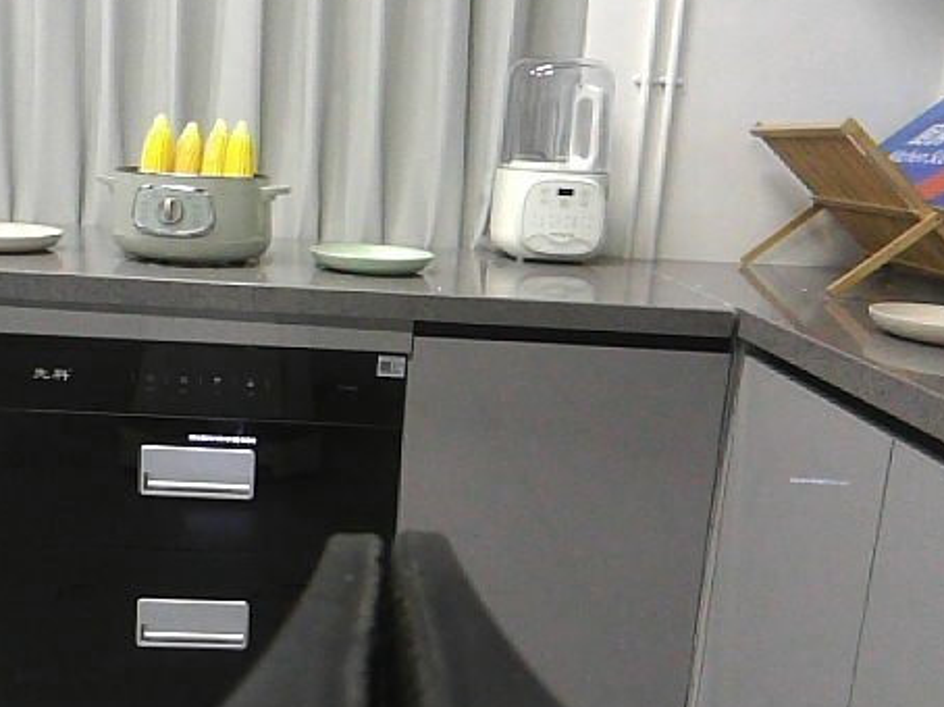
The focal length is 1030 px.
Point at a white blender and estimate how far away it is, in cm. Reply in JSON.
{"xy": [556, 159], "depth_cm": 191.6}
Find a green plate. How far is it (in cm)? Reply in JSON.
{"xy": [373, 258], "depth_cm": 156.7}
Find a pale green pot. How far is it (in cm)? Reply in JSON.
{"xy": [194, 217], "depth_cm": 151.3}
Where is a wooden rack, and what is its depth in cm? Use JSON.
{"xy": [884, 198], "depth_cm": 167.4}
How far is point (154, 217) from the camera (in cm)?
151.3
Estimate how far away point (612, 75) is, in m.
1.846
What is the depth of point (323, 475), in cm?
150.9
